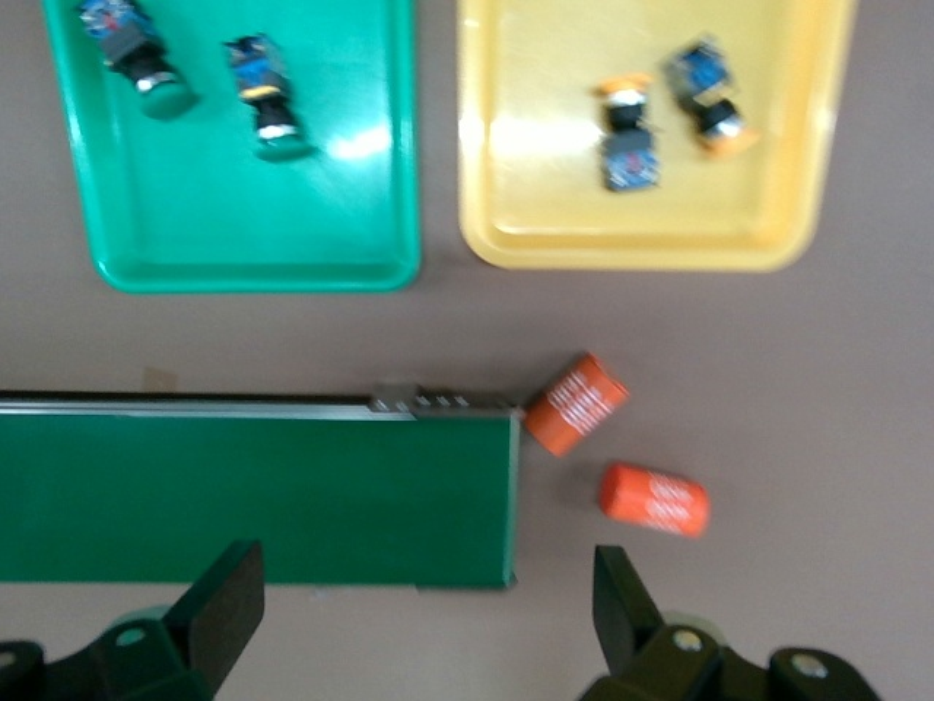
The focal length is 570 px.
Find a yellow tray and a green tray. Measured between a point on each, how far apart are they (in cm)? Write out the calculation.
Yellow tray: at (536, 205), depth: about 44.6 cm
Green tray: at (186, 212), depth: about 44.5 cm
Gap across the image: about 27.7 cm
Depth gap = 44.6 - 44.5 = 0.1 cm
Total distance = sqrt(gap across the image^2 + depth gap^2) = sqrt(27.7^2 + 0.1^2) = 27.7 cm
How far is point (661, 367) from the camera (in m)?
0.483
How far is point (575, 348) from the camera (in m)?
0.479
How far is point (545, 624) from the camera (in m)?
0.557
